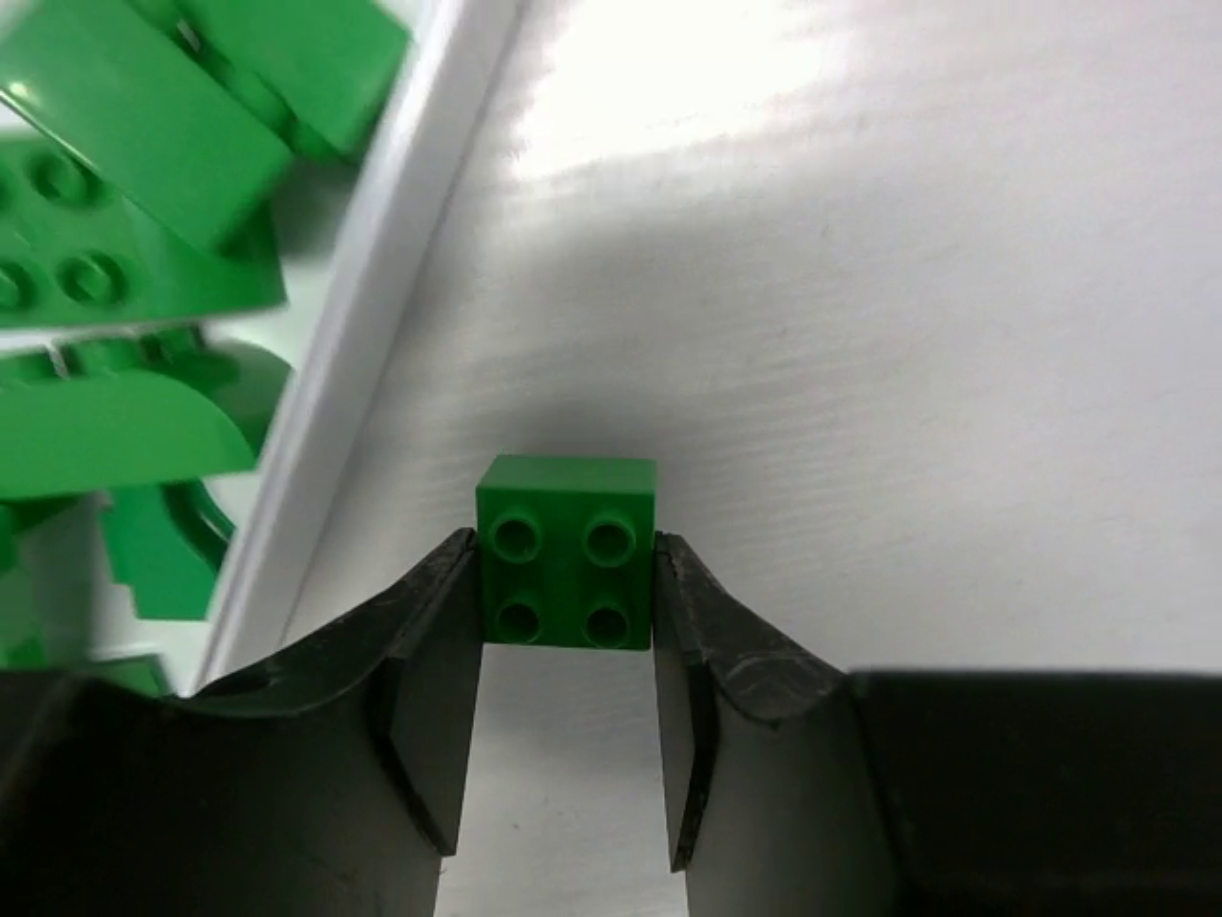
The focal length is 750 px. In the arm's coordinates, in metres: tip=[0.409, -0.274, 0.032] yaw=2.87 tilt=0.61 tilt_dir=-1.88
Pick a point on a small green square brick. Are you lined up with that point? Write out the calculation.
Small green square brick: pixel (566, 524)
Spot straight below the gripper: (570, 550)
Offset right in the picture ≈ 0.000 m
Offset up in the picture ≈ 0.011 m
Picture right, in the arm's axes = (cos(yaw), sin(yaw)) = (cos(2.87), sin(2.87)) = (-0.963, 0.268)
Picture up, in the arm's axes = (-sin(yaw), cos(yaw)) = (-0.268, -0.963)
Move = offset right * picture right + offset up * picture up = 0.000 * (-0.963, 0.268) + 0.011 * (-0.268, -0.963) = (-0.003, -0.011) m
Target = tip + move = (0.409, -0.274) + (-0.003, -0.011) = (0.406, -0.285) m
Distance to move = sqrt((-0.003)^2 + (-0.011)^2) = 0.011 m
Lined up (within 0.02 m)? 0.011 < 0.02, so yes
